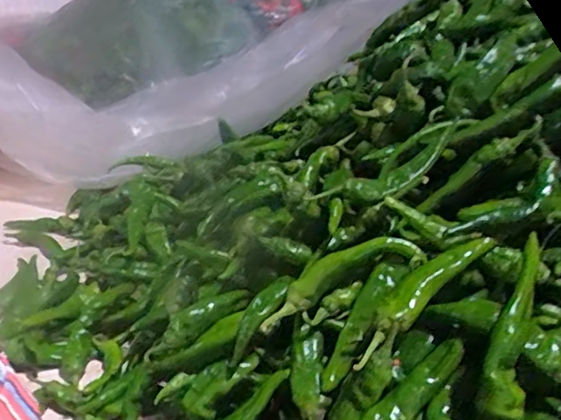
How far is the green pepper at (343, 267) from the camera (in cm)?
46.5
